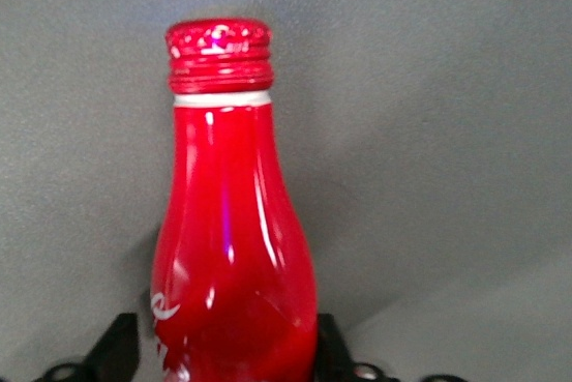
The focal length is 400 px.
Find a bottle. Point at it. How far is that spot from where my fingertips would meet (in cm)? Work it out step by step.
Where the fingertips would meet: pixel (220, 329), depth ≈ 15.5 cm
Bottle: pixel (235, 294), depth ≈ 10.3 cm
Forward = object depth - fingertip depth = 10.3 - 15.5 = -5.2 cm
Right of the fingertips ≈ 0.7 cm
Down from the fingertips ≈ -2.7 cm
Total distance = √(forward² + right² + down²) = √((-5.2)² + 0.7² + (-2.7)²) = 5.9 cm
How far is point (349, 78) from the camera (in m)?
0.14
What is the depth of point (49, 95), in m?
0.13
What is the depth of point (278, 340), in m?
0.11
